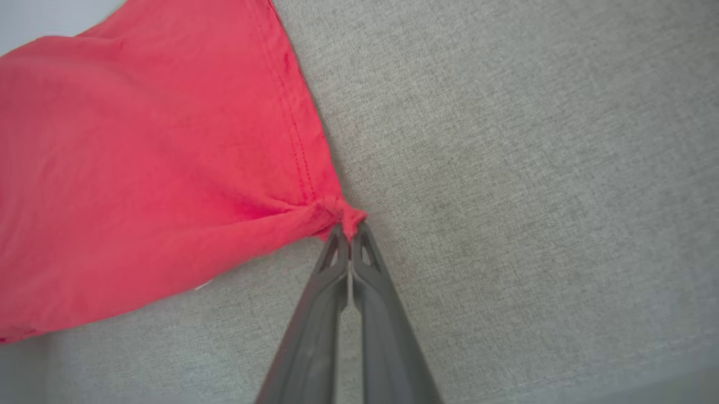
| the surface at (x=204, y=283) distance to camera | 6.3 inches |
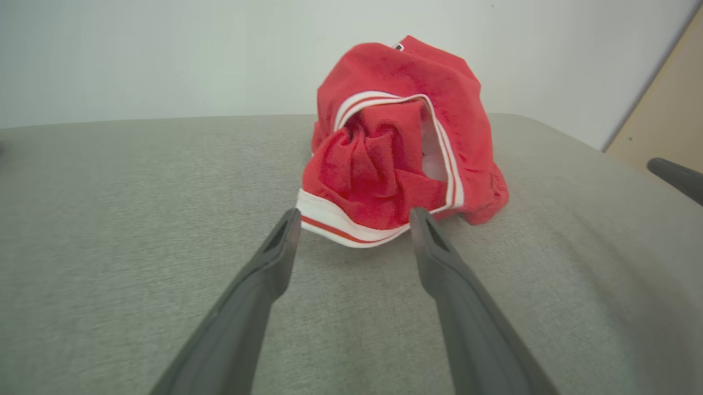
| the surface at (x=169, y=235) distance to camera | 7.6 inches |
